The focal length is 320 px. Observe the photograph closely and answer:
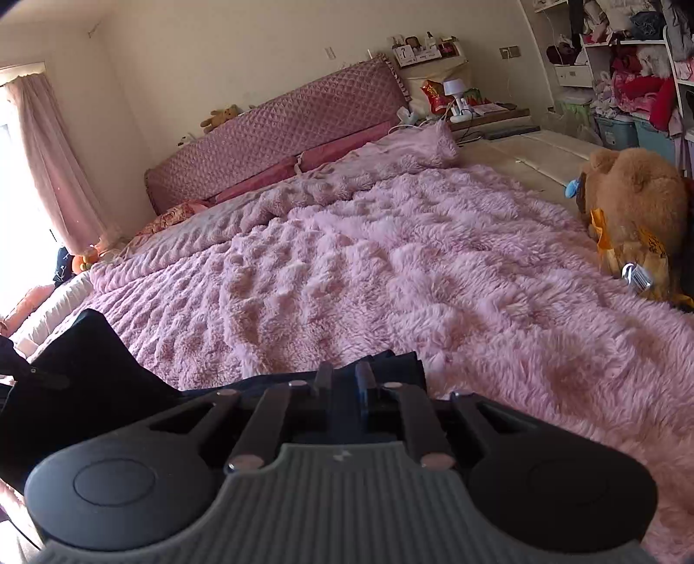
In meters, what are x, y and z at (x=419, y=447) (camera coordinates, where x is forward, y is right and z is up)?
(0.061, 0.016, -0.032)

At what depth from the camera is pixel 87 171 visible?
155.2cm

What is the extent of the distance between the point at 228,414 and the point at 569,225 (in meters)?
0.437

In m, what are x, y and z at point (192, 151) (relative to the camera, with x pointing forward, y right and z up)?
(1.990, -1.075, 1.007)

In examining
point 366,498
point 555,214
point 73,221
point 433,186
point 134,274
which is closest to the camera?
point 366,498

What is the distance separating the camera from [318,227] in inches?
27.02

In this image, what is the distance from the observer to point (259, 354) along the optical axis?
1.147ft

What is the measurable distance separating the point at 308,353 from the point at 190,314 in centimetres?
36.0

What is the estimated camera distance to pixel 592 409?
0.496 feet

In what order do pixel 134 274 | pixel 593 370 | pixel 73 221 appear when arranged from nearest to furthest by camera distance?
pixel 593 370 < pixel 134 274 < pixel 73 221

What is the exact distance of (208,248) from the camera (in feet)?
3.132

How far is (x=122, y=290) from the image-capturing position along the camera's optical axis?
42.06 inches

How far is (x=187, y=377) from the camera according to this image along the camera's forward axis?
0.395m

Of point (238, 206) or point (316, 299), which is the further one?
point (238, 206)

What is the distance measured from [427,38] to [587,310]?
2.165 metres

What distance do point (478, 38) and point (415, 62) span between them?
582 millimetres

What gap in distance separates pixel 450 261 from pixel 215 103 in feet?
7.841

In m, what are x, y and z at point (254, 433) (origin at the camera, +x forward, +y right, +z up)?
(0.066, -0.020, -0.031)

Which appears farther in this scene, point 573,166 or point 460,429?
point 573,166

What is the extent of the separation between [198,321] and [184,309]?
0.111m

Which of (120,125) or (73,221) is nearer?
(73,221)

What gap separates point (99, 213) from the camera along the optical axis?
5.268 ft

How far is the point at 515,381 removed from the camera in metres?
0.186
